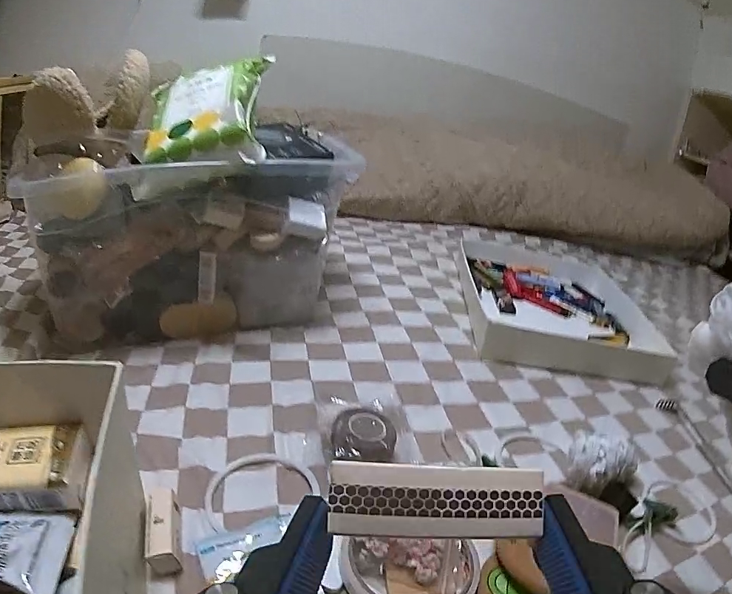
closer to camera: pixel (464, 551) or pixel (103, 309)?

Between pixel (103, 309) and pixel (464, 551), the nearer to the camera turns out to be pixel (464, 551).

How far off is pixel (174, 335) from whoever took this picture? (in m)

The distance between the lens and pixel (174, 335) is 0.481 m.

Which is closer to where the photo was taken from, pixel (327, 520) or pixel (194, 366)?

Between pixel (327, 520) and pixel (194, 366), the lens is nearest to pixel (327, 520).

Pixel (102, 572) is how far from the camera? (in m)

From the viewpoint of this photo, pixel (102, 572) is 0.133 m away.

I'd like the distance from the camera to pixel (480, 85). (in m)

Looking through the camera, pixel (480, 85) is about 1.195 m away.

